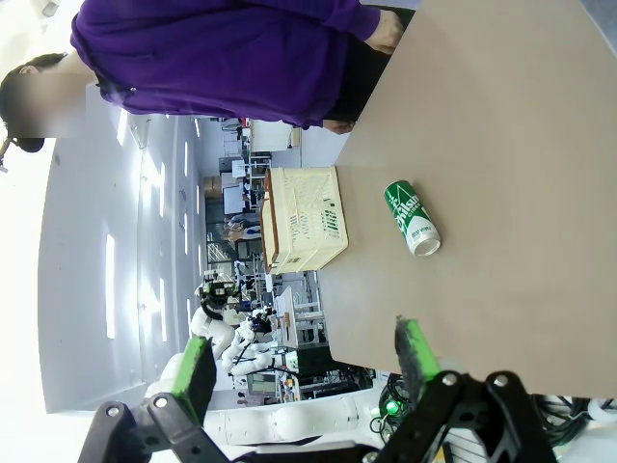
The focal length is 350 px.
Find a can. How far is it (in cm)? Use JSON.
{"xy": [412, 219], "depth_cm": 53.1}
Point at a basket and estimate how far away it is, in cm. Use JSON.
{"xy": [305, 220], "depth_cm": 95.7}
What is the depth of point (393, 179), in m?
0.663
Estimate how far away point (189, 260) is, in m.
5.034
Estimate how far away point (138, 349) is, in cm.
375.6
